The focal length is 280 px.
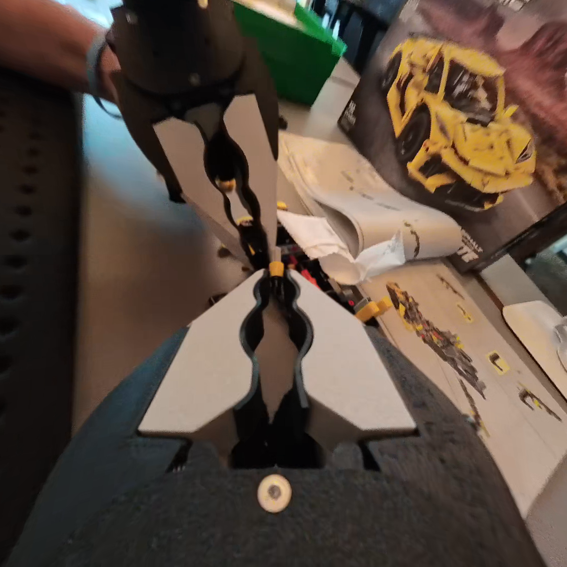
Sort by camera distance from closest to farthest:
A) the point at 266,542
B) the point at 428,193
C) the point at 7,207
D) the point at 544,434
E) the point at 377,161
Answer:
the point at 266,542
the point at 7,207
the point at 544,434
the point at 428,193
the point at 377,161

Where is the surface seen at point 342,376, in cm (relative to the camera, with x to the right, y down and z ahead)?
(1.6, 2.6, 7.5)

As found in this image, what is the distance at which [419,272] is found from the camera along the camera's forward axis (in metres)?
0.364

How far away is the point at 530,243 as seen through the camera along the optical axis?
1876mm

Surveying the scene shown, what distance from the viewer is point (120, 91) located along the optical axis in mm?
165

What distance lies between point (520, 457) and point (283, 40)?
2.019 feet

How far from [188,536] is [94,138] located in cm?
34.8

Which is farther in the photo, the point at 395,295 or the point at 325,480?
the point at 395,295

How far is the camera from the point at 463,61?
0.394 m

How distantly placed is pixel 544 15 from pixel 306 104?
0.345 meters

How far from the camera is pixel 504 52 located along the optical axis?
359 millimetres

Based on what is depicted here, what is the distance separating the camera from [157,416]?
6.4 cm

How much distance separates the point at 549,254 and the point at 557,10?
3409 mm

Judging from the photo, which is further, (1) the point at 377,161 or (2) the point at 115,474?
(1) the point at 377,161

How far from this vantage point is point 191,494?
4.6cm

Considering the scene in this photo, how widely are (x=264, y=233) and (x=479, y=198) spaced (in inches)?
14.09

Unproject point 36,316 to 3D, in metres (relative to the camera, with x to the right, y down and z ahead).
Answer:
(-0.136, 0.019, 0.150)

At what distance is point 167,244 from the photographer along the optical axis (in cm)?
24.1

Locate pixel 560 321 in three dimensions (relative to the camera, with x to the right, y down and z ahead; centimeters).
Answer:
(41.2, 5.8, 41.5)

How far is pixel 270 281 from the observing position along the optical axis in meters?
0.144

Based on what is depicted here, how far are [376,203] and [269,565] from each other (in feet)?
1.320

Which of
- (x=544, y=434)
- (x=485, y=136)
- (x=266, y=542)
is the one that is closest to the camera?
(x=266, y=542)
